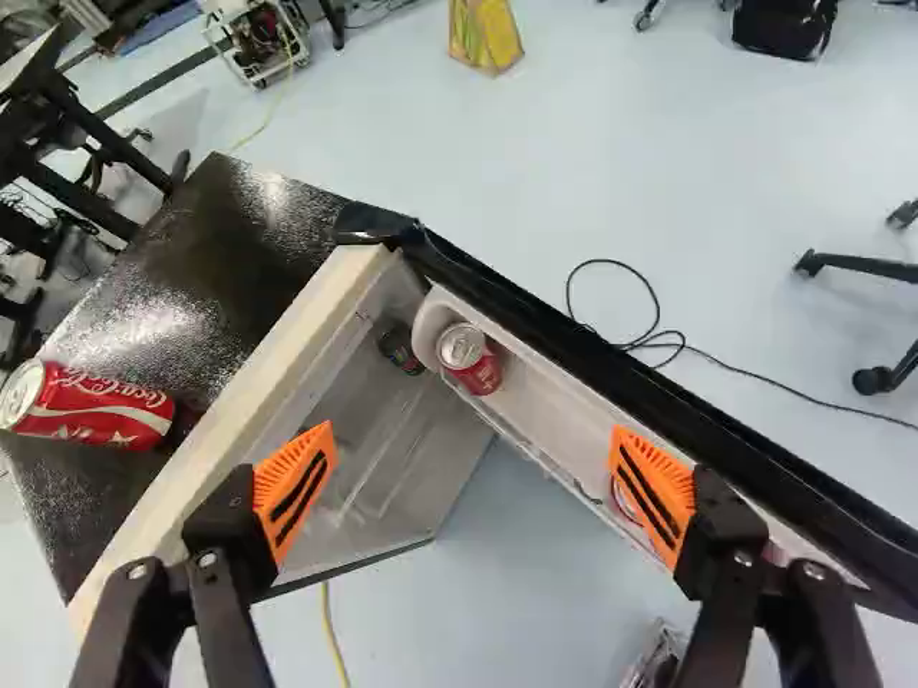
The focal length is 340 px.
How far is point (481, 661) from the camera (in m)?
0.829
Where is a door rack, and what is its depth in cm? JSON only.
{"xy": [537, 417], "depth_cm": 38.2}
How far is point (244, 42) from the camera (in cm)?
209.3
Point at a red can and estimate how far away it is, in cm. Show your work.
Pixel: (93, 406)
Edge pixels: (82, 442), (91, 376)
Apparent span = sqrt((91 - 82)**2 + (442 - 376)**2) = 67 px
Actual span ~ 5.7 cm
Distance = focal length * actual span / apparent span = 340 * 5.7 / 67 = 28.9 cm
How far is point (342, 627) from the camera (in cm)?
93.1
